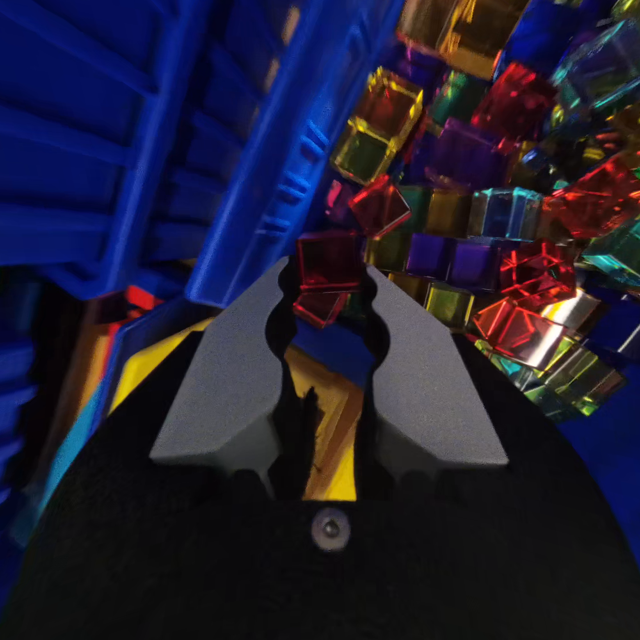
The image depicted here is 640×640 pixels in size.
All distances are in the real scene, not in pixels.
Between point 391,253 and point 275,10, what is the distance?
0.15m

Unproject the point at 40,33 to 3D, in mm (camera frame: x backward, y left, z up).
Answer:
(-101, 89, 91)

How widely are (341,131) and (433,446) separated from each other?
16.0cm

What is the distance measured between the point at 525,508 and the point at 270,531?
0.04m

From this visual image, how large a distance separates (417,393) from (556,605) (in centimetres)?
3.9

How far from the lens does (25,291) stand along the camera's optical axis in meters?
0.22

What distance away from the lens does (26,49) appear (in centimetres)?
10.1

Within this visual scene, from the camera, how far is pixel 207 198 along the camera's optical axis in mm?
216

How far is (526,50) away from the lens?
0.456ft

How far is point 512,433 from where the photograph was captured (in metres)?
0.07

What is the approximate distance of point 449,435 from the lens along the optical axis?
0.224 feet

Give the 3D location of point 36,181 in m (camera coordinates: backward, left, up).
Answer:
(-0.125, 0.107, 0.053)

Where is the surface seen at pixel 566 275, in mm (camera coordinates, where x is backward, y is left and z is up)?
(-160, -122, 23)

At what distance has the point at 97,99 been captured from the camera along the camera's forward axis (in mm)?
127

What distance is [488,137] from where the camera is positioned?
15.3 cm

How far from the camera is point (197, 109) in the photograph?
0.549 feet

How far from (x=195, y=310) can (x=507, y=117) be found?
0.684 feet

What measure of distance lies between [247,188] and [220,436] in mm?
106
